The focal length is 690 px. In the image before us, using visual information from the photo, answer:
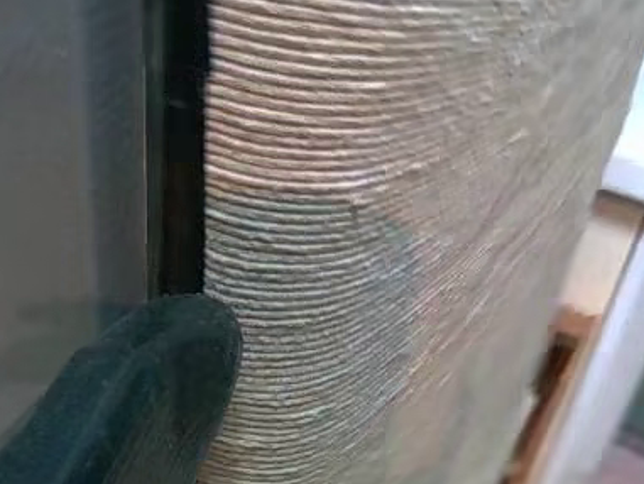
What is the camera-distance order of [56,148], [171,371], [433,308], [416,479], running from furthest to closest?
[416,479] > [433,308] > [56,148] > [171,371]

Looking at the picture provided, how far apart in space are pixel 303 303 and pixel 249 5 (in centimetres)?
4.3

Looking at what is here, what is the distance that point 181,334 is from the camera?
0.262ft

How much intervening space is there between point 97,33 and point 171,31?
13 millimetres

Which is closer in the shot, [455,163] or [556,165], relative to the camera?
[455,163]

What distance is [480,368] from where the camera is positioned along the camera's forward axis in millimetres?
212

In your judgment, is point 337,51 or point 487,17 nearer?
point 337,51

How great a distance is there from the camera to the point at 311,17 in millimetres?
83

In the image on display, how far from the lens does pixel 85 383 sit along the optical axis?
0.07 meters

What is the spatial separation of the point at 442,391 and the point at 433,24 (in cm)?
10.8

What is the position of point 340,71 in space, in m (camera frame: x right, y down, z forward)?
(0.002, -0.021, 0.088)

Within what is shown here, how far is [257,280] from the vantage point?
99 mm

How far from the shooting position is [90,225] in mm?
103

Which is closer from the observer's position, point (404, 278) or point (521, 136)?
point (404, 278)

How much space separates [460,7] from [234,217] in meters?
0.04

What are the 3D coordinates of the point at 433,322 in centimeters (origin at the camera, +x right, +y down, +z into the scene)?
(2.4, 1.7, 14.5)

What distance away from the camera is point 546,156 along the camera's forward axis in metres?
0.18

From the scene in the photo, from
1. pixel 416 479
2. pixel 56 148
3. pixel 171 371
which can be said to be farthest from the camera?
pixel 416 479

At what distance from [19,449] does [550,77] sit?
0.13 meters

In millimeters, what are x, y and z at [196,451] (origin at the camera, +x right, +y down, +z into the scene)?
(-16, 27, 90)

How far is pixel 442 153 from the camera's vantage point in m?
0.11

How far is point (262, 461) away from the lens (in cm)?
11.6
